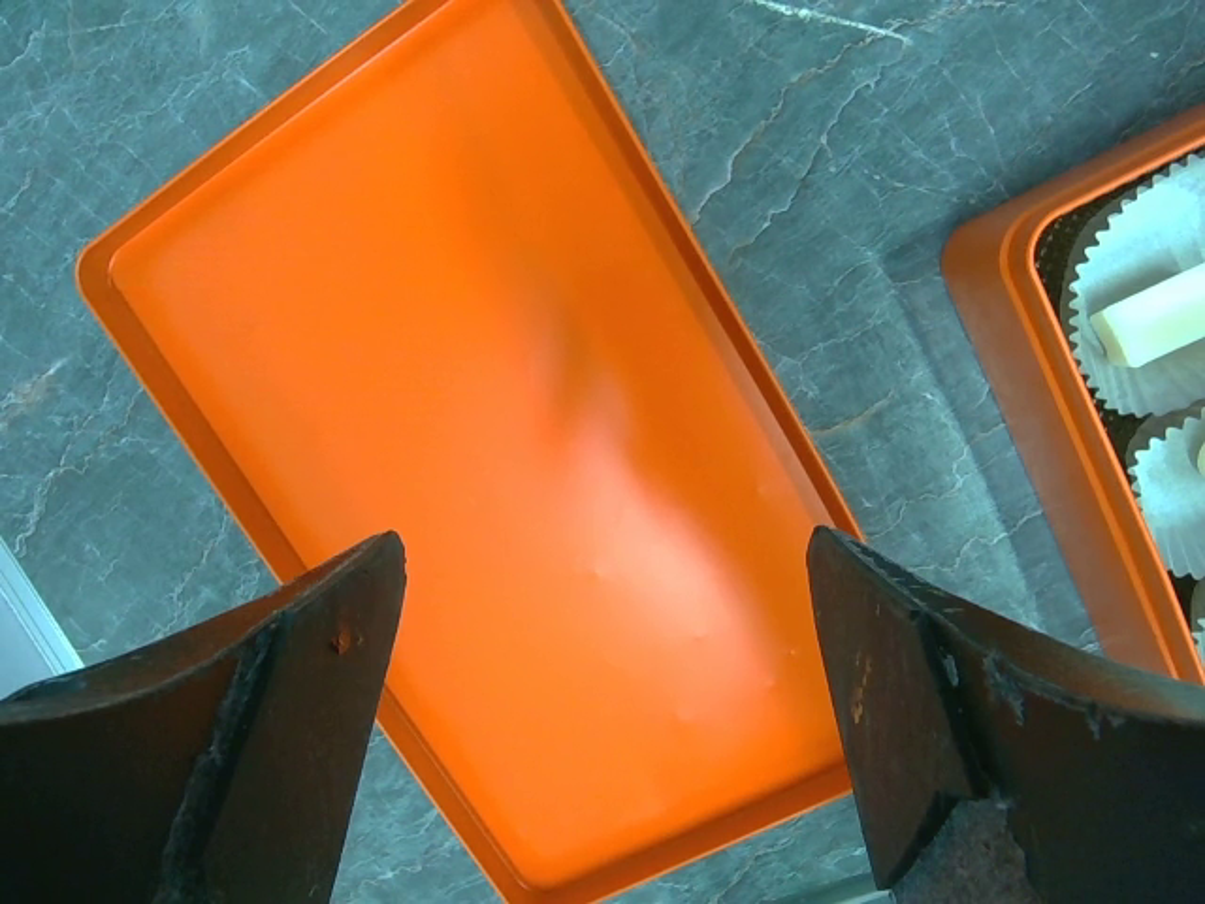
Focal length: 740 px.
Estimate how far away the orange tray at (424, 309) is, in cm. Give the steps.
Physical size ≈ 33.2 cm
Edge pixels: (283, 96), (782, 818)
Size in pixels = √((782 - 283)² + (818 - 96)²) = 878 px
Depth = focal length · physical size / size in pixels = 740 · 33.2 / 878 = 28.0 cm
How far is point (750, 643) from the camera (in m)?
0.287
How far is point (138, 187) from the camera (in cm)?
27.1
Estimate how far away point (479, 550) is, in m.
0.289
